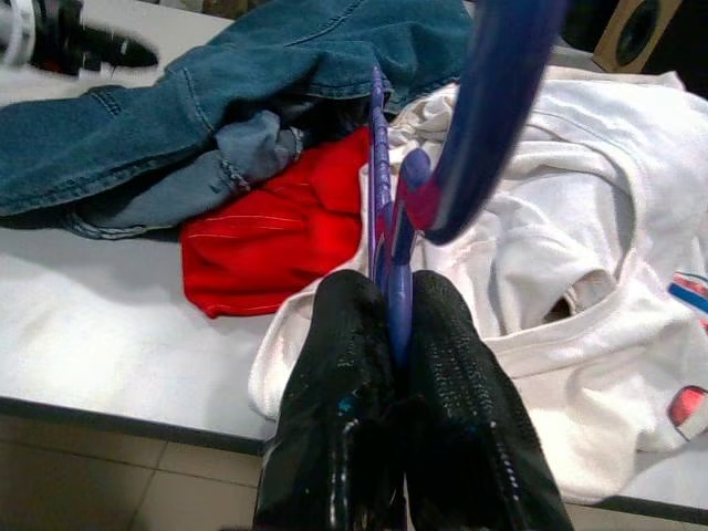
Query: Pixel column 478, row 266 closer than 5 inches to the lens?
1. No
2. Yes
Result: 1.
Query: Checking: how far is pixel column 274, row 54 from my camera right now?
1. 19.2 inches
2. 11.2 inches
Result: 2.
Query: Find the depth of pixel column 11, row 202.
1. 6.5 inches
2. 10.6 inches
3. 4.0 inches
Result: 2.
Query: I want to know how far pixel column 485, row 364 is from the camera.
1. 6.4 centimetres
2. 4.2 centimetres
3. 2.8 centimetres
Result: 1.
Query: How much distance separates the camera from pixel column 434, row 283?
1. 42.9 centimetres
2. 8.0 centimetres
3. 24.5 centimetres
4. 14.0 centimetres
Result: 2.
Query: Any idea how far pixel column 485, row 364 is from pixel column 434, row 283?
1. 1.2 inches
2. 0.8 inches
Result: 2.
